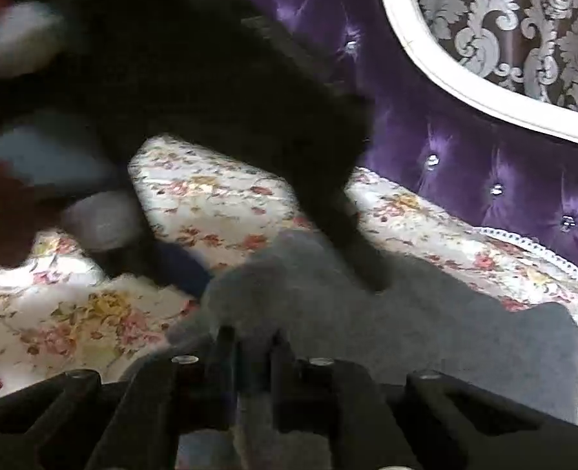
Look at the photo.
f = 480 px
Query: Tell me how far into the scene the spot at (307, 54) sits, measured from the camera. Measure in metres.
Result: Depth: 0.127 m.
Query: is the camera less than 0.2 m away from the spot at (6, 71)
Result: Yes
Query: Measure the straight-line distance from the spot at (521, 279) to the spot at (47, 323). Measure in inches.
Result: Roughly 15.5 in.
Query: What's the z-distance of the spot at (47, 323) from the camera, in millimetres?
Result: 241 mm, roughly.
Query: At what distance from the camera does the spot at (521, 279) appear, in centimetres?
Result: Close to 41.7 cm.
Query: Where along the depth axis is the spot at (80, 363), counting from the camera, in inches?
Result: The camera is 8.9 in from the spot at (80, 363).
